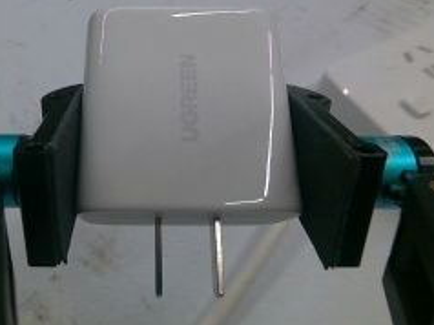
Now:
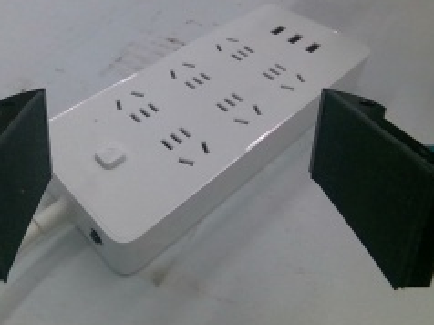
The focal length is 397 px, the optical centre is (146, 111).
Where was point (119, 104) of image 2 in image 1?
[409, 57]
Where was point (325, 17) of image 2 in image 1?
out of view
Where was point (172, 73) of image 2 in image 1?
out of view
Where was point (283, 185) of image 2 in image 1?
out of view
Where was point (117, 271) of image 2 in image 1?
hidden
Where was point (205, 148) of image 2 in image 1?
out of view
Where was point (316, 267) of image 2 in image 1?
out of view
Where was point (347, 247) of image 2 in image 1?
out of view
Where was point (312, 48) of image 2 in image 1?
out of view
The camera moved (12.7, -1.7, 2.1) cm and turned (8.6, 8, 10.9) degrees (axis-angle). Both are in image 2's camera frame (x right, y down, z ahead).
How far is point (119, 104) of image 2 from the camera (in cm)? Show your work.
Match in image 1: (409, 57)
Lens distortion: small
Without the rotation = (409, 57) rotated by (-8.6, -8, -10.9) degrees = (324, 79)
Disparity in x = 324 - 119 = 205 px
Pixels from centre = 324 - 146 = 178 px
Depth = (focal length * move right - pixels from centre * move ahead) / disparity = (397 * 12.7 - 178 * 2.1) / 205 = (5041.9 - 373.8) / 205 = 4668.1 / 205 = 22.8 cm
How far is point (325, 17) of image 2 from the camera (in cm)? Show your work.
Match in image 1: out of view, so can't triangulate
Estimated depth ≈ 35.0 cm
